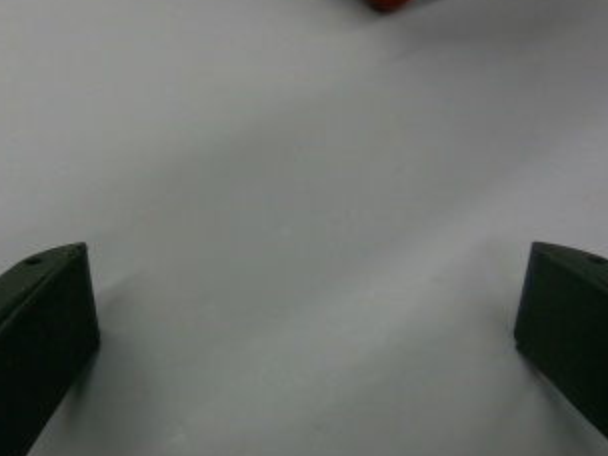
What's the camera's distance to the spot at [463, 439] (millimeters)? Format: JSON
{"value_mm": 89}
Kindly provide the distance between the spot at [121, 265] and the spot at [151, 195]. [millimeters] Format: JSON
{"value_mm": 20}
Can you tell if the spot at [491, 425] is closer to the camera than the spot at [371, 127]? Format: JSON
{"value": true}
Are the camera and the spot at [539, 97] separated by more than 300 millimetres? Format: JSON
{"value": false}
